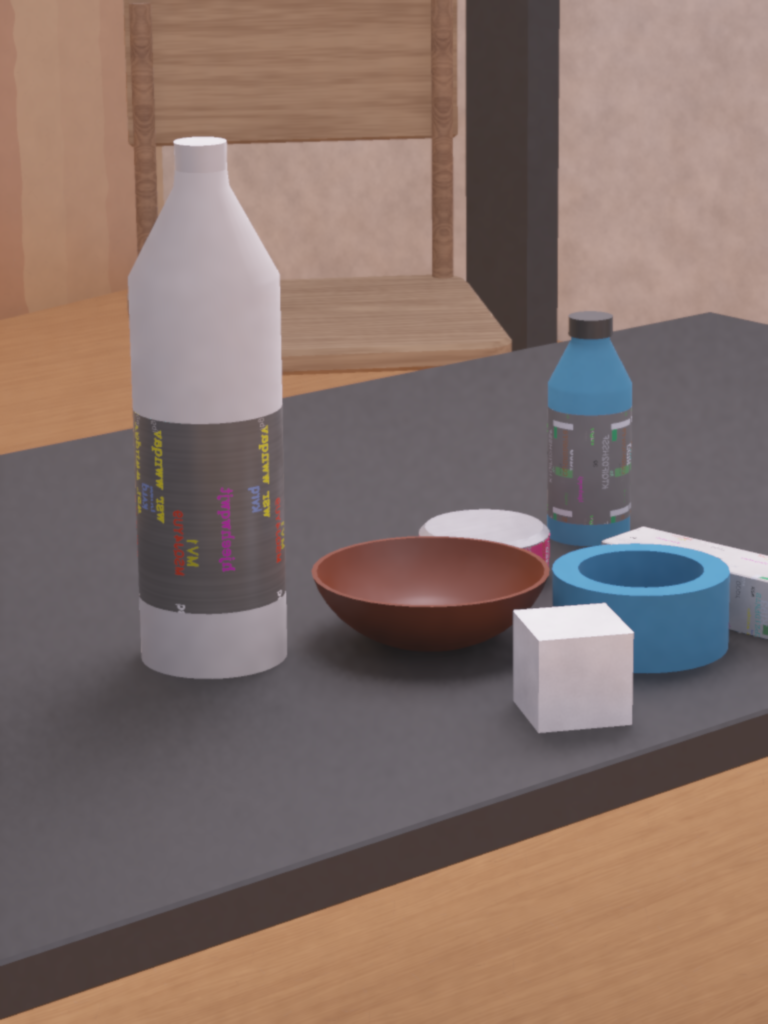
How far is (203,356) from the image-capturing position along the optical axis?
1.624 metres

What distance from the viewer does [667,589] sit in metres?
1.678

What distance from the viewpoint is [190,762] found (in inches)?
60.93

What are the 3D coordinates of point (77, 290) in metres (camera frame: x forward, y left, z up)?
(5.796, 0.624, 0.451)

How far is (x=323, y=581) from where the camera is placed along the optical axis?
175.1 cm

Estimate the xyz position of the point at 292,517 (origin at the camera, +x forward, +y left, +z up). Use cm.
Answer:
(200.3, 6.4, -0.4)

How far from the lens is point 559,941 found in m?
2.819

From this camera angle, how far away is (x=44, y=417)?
487.6cm

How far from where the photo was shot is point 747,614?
1742 millimetres

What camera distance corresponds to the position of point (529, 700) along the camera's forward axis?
1.600m

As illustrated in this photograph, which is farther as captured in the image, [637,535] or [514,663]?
[637,535]

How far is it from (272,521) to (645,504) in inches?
17.06

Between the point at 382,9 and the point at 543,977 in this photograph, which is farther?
the point at 382,9

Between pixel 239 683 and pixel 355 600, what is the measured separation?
0.085 metres

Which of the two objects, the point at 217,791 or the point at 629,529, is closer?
the point at 217,791

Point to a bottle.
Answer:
(208,431)

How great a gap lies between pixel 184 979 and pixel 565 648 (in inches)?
49.70

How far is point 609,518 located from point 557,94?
264.5 cm
